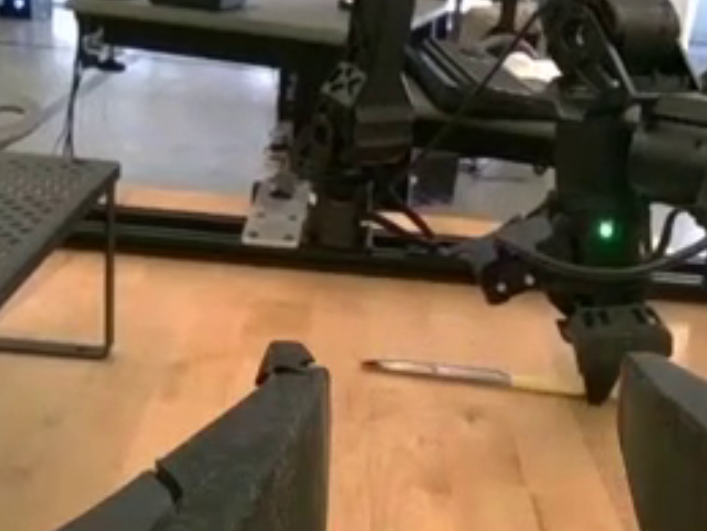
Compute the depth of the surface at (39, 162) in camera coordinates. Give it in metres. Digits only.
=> 0.566
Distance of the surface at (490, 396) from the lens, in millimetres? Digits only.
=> 610
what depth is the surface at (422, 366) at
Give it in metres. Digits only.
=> 0.635
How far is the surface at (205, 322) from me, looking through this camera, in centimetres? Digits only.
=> 67.5
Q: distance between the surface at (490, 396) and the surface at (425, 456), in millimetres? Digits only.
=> 92
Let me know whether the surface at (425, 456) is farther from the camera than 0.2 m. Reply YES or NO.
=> YES
